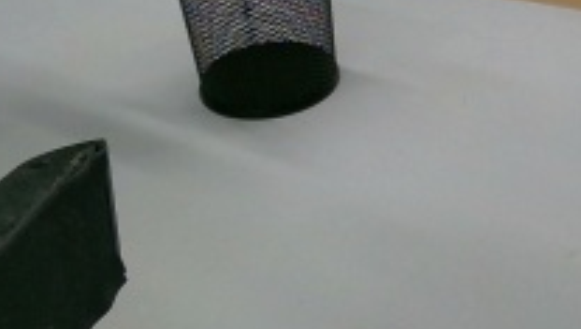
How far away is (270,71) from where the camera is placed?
31.8 cm

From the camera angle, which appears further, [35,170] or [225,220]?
[225,220]

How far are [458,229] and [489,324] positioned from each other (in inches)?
1.87

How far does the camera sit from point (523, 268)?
223 mm

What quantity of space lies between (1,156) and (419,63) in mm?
240

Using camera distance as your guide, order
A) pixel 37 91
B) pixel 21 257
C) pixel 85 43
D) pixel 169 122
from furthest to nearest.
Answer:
pixel 85 43 → pixel 37 91 → pixel 169 122 → pixel 21 257

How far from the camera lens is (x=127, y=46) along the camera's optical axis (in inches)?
17.20

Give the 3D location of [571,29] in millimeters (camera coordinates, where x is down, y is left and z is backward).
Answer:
(-86, -179, -371)

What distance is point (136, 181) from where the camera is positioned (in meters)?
0.30

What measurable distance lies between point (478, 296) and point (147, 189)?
15.9cm

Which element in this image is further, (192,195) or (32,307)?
(192,195)

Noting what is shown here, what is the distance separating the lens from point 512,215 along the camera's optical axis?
0.25 meters

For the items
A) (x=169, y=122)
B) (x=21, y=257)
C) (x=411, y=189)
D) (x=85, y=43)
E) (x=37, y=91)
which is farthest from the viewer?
(x=85, y=43)

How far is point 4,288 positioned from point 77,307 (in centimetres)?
1.6

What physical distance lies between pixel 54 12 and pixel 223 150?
0.927ft

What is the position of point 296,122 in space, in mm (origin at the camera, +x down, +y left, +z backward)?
(-23, -4, -325)

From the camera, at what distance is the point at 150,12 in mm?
483

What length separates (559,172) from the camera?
26.2 cm

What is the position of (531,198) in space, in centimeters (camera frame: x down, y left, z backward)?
(1.4, -10.2, -25.3)

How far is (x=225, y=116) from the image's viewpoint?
0.34 m

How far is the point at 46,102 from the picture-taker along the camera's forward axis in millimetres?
380

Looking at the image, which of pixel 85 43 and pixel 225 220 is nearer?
pixel 225 220
